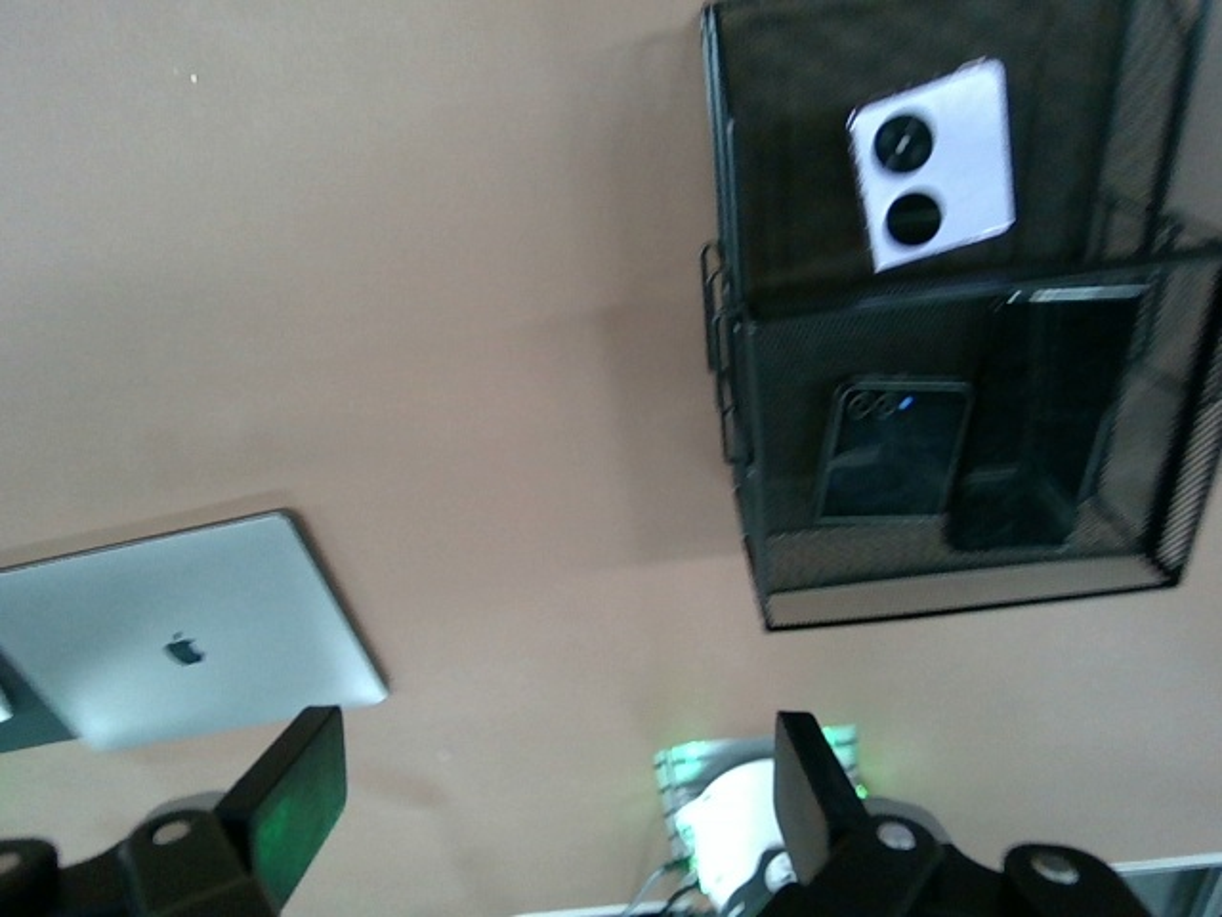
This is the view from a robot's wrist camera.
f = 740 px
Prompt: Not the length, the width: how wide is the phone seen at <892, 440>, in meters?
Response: 0.075m wide.

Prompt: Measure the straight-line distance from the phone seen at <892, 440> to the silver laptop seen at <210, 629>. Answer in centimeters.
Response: Straight line: 57.3cm.

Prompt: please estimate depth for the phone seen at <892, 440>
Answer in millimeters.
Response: Depth: 398mm.

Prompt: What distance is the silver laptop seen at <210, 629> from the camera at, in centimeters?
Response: Looks like 63.3cm.

